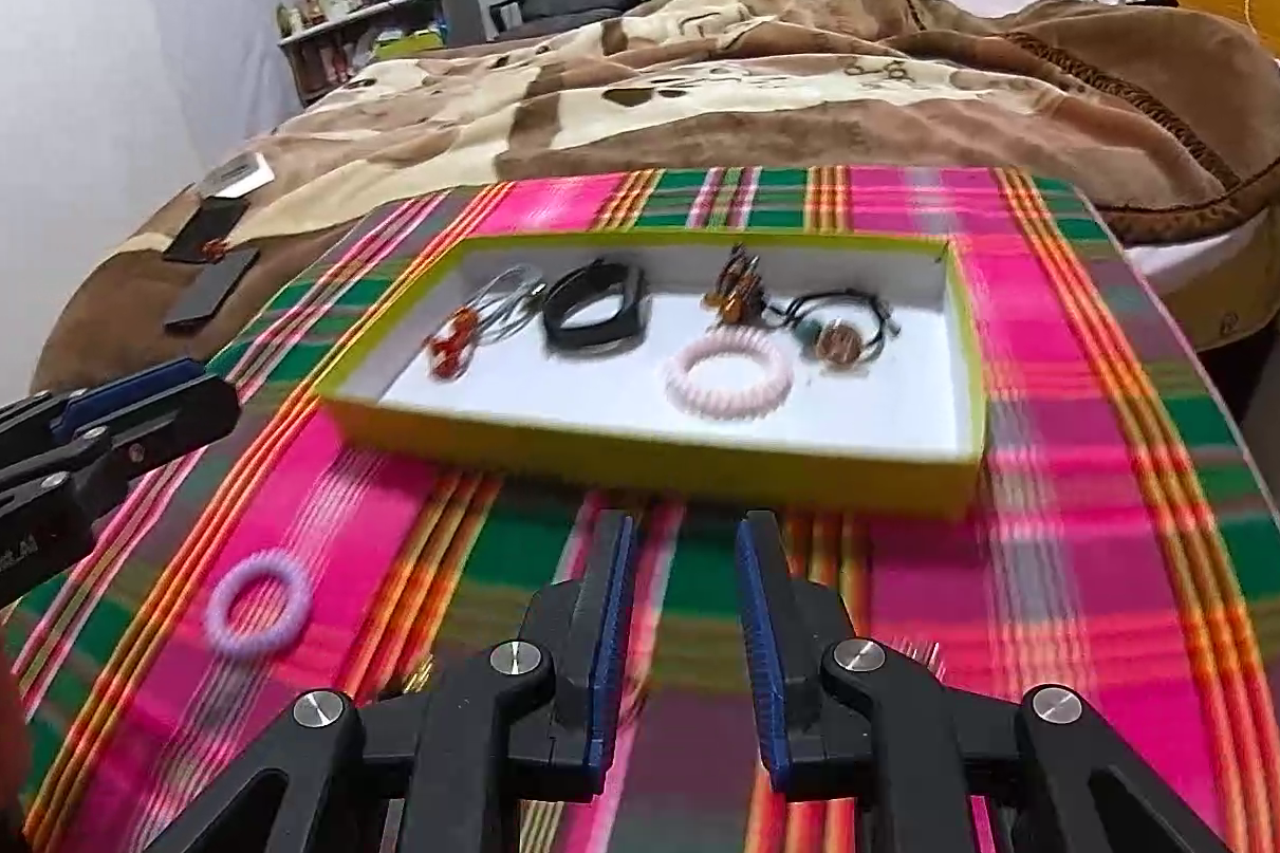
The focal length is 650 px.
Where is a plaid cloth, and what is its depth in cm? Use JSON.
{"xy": [1116, 558], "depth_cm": 18.6}
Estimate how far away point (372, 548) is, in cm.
23.4
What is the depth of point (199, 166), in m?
1.592
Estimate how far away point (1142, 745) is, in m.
0.132
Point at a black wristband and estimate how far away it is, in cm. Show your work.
Pixel: (599, 277)
Edge pixels: (541, 316), (647, 293)
Size in the image = sqrt((647 - 541)**2 + (316 - 293)**2) = 108 px
Actual size ~ 5.7 cm
Depth = focal length * actual size / size in the image = 650 * 5.7 / 108 = 34.3 cm
